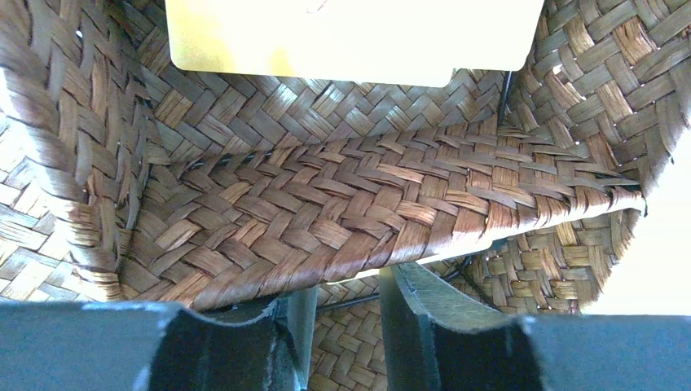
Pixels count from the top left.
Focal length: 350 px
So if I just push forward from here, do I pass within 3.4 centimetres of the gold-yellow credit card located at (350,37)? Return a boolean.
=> False
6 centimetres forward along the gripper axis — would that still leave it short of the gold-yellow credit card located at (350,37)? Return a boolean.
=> False
